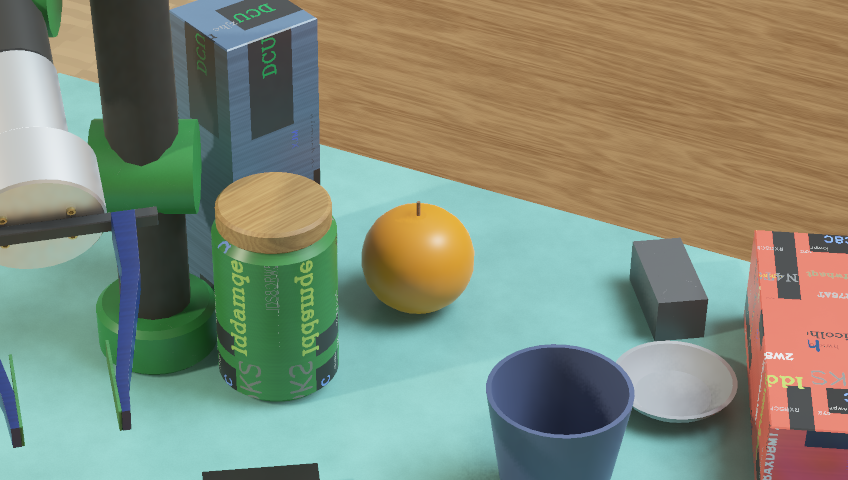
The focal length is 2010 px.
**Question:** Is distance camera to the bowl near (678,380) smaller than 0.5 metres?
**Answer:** no

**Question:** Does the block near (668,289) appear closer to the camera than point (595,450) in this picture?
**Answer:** no

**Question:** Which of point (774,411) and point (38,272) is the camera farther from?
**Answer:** point (38,272)

